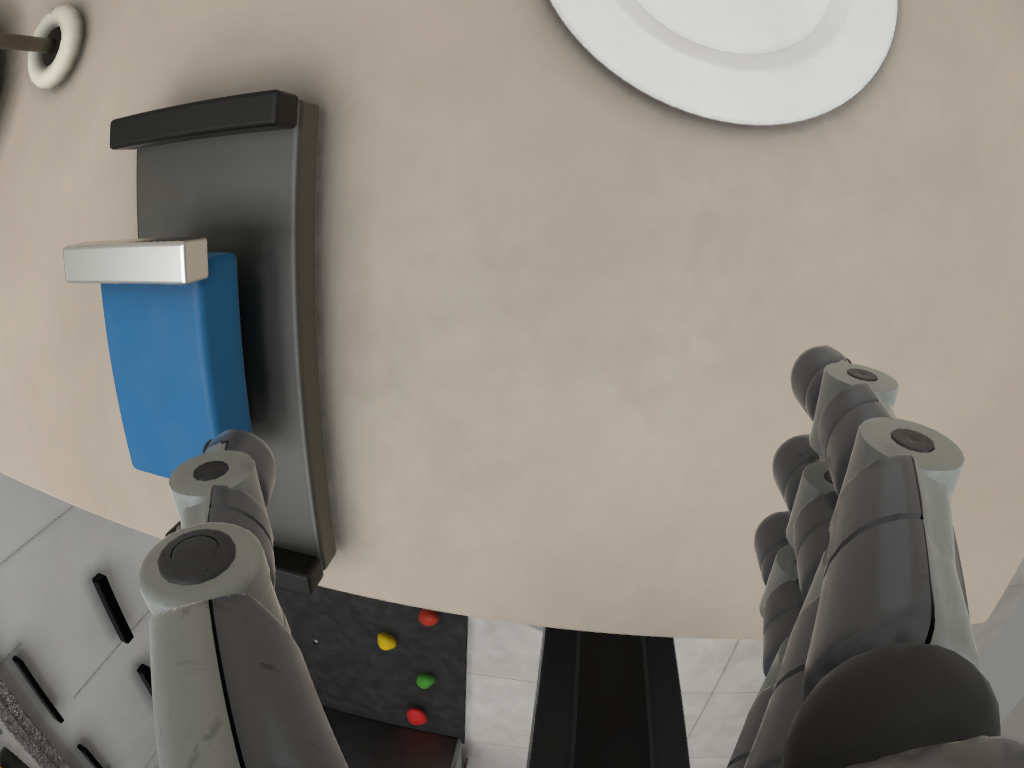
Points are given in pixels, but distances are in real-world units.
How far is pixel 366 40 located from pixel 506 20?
3.87 inches

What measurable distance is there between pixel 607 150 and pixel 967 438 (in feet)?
1.295

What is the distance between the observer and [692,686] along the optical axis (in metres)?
1.459

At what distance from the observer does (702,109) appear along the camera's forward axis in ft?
0.936

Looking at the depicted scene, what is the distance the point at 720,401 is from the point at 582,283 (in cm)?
13.2

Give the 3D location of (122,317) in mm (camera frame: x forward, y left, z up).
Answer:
(285, 260, 44)

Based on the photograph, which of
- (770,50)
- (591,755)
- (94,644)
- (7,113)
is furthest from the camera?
(94,644)

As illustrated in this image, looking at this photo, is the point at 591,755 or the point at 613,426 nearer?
the point at 613,426

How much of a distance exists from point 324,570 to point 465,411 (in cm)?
23.2

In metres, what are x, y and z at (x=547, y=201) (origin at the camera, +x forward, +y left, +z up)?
(0.332, -0.023, 0.120)

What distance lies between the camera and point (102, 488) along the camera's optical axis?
1.610 ft

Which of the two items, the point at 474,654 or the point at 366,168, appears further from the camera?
the point at 474,654

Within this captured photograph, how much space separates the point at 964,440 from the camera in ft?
1.130

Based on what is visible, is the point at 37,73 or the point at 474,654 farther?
the point at 474,654

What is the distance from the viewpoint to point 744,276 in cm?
33.1

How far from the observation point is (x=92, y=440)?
467 mm

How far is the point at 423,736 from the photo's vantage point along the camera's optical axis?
1666mm

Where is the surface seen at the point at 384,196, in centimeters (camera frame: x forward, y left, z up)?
(34.3, 8.8, 13.0)

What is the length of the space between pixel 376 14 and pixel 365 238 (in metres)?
0.165

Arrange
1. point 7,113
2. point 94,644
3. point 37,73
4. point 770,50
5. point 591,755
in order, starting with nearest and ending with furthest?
point 770,50 → point 37,73 → point 7,113 → point 591,755 → point 94,644

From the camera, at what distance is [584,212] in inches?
13.06

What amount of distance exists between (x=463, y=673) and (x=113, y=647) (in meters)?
1.139

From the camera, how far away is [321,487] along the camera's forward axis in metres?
0.410
